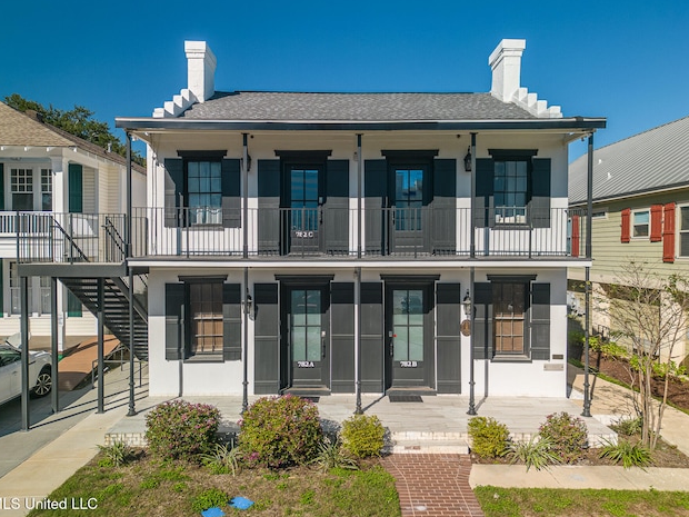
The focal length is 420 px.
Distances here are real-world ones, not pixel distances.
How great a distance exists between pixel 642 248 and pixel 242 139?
12.3 m

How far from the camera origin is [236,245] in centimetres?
939

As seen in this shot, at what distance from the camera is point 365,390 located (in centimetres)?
936

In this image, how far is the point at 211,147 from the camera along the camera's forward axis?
9314 millimetres

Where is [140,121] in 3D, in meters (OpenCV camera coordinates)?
(-3.98, -2.67, 8.12)

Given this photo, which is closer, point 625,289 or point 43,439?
point 43,439

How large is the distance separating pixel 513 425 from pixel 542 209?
473 centimetres

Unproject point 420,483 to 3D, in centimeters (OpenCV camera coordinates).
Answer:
(116, 343, 633)

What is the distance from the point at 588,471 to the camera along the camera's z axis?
21.9ft

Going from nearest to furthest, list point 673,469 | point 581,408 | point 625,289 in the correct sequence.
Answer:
point 673,469 → point 581,408 → point 625,289

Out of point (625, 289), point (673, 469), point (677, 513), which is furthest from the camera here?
point (625, 289)

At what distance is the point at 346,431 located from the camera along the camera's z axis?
22.9ft

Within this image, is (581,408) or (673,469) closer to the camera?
(673,469)

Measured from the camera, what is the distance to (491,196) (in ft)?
31.0

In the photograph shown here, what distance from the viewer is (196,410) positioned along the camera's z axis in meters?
6.88

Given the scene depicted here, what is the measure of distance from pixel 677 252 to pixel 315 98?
10.9 metres

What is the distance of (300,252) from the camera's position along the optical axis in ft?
31.4

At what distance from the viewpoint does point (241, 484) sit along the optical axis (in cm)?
626

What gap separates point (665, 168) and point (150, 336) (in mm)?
15699

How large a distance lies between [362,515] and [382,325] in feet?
14.3

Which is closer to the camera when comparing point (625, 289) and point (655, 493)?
point (655, 493)

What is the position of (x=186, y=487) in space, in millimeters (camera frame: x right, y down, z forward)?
(-2336, 3378, 6109)

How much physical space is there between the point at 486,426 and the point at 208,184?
7.60 metres
